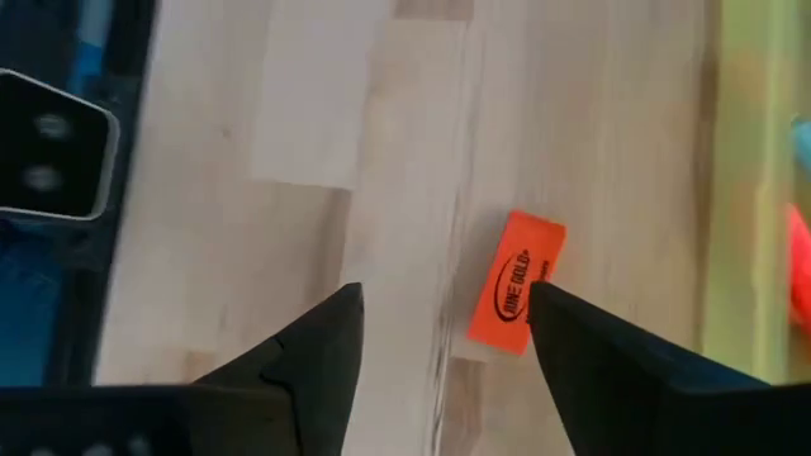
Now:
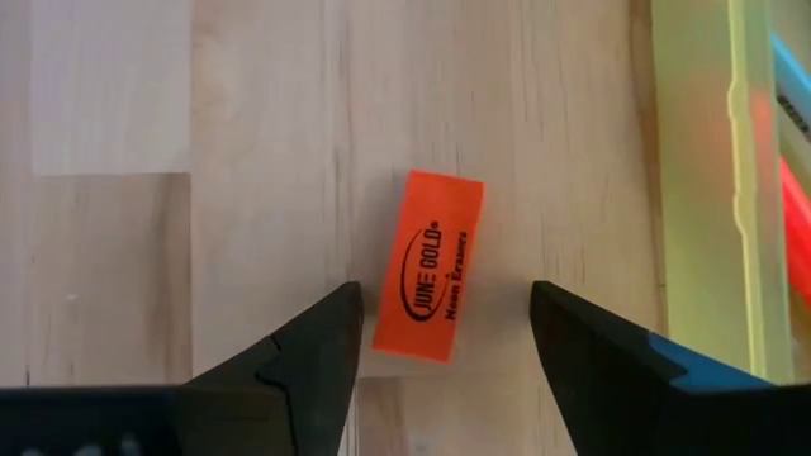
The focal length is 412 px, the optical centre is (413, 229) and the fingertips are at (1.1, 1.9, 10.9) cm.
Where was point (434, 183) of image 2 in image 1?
[528, 221]
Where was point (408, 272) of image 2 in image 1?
[501, 284]
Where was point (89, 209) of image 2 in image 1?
[278, 205]
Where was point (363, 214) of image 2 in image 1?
[472, 238]
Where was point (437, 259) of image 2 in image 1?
[524, 277]
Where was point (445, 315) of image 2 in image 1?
[525, 320]
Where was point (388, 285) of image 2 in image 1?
[485, 292]
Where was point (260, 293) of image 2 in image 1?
[390, 285]
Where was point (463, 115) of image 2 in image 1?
[556, 175]
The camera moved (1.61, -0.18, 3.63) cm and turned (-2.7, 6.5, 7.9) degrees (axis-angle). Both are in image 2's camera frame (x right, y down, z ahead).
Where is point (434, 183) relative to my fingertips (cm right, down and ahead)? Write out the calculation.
Same point in image 1: (528, 221)
Lens distortion: small
With the camera's turn undone = (528, 221) rotated by (2.7, -6.5, -7.9) degrees = (476, 190)
Shift in x = 476 - 434 = 42 px
Pixels from centre = 476 - 413 = 63 px
Depth = (focal length * move right - pixels from centre * move ahead) / shift = (412 * 1.61 - 63 * 3.63) / 42 = (663.32 - 228.69) / 42 = 434.63 / 42 = 10.3 cm
Right of the camera = (x - centre x) * depth / focal length = (434 - 413) * 10.3 / 412 = 0.5 cm
Down from the camera = (y - centre y) * depth / focal length = (183 - 229) * 10.3 / 412 = -1.2 cm
Offset = (right, down, depth) - fingertips = (0.5, -1.2, 10.3) - (1.1, 1.9, 10.9) = (-0.6, -3.1, -0.6) cm
Between the fingers? no
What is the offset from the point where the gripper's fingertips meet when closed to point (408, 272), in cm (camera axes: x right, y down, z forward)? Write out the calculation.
Same point in image 1: (501, 284)
Lens distortion: small
With the camera's turn undone = (501, 284) rotated by (2.7, -6.5, -7.9) degrees = (458, 254)
Shift in x = 458 - 408 = 50 px
Pixels from centre = 458 - 413 = 45 px
Depth = (focal length * move right - pixels from centre * move ahead) / shift = (412 * 1.61 - 45 * 3.63) / 50 = (663.32 - 163.35) / 50 = 499.97 / 50 = 10.0 cm
Right of the camera = (x - centre x) * depth / focal length = (408 - 413) * 10.0 / 412 = -0.1 cm
Down from the camera = (y - centre y) * depth / focal length = (272 - 229) * 10.0 / 412 = 1.0 cm
Offset = (right, down, depth) - fingertips = (-0.1, 1.0, 10.0) - (1.1, 1.9, 10.9) = (-1.2, -0.9, -0.9) cm
Between the fingers? maybe
